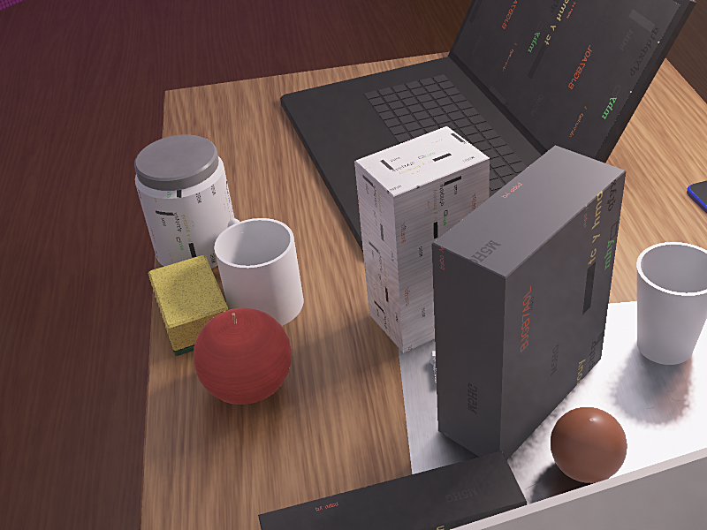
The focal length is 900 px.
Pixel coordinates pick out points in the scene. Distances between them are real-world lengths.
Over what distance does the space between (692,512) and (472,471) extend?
153 millimetres

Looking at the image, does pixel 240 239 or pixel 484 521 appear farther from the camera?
pixel 240 239

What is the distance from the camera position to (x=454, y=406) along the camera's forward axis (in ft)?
2.31

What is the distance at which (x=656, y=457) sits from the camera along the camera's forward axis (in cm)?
70.6

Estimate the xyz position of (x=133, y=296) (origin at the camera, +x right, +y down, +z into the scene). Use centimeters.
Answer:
(-47.2, 6.7, 194.3)

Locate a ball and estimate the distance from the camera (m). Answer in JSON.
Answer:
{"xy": [589, 444], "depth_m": 0.658}

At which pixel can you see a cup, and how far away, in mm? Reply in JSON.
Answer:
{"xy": [666, 310], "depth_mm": 732}

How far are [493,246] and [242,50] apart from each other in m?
2.34

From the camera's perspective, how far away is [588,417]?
67.0cm

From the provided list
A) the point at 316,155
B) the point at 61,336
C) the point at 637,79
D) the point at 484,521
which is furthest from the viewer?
the point at 61,336

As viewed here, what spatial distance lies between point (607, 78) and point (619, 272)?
0.21 metres

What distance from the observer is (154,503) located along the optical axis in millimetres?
711

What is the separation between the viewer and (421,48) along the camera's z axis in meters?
2.73

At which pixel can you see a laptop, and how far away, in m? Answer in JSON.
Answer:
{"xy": [497, 89], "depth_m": 1.110}

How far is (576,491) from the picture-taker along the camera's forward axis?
546mm

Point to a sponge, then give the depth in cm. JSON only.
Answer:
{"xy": [186, 300], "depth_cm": 83.7}

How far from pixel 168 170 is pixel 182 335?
161 mm

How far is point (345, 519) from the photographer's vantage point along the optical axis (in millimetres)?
643

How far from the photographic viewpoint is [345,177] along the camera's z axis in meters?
1.02

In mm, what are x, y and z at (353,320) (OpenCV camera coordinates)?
(0, 52, 855)

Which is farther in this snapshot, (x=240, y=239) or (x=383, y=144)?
(x=383, y=144)
